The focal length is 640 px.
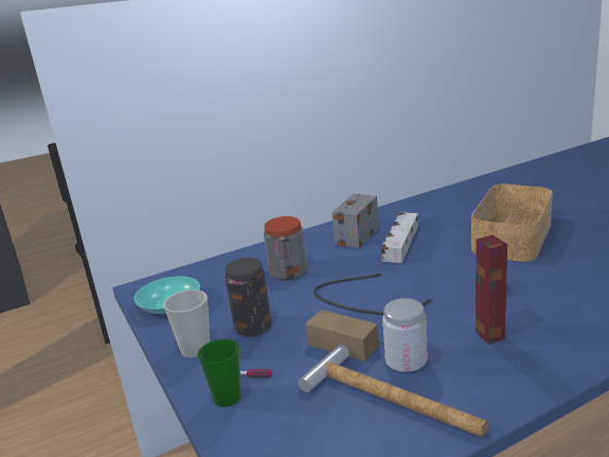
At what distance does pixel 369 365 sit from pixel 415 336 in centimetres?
11.4

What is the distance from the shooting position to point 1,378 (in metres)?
2.610

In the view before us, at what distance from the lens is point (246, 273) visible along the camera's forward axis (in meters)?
1.201

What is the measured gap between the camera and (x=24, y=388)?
8.291ft

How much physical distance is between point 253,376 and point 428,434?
332 millimetres

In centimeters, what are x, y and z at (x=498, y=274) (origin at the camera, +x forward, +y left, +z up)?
(108.7, -33.5, -7.9)

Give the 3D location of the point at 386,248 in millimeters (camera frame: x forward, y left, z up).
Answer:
(1458, -186, -46)

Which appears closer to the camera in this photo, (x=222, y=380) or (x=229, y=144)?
(x=222, y=380)

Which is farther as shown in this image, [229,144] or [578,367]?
[229,144]

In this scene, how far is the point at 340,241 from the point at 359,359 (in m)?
0.471

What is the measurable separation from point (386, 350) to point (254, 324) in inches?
10.74

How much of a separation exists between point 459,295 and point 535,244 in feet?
0.774

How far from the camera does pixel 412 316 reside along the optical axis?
105.6 centimetres

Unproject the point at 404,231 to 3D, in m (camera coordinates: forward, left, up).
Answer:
(1.521, -0.238, -0.008)

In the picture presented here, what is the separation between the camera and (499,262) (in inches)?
42.45

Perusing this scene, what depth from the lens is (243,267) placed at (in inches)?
48.11

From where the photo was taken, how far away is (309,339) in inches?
47.24

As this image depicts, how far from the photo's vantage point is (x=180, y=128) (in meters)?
1.788

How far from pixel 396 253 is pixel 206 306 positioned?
18.66 inches

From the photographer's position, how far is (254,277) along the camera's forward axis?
1211mm
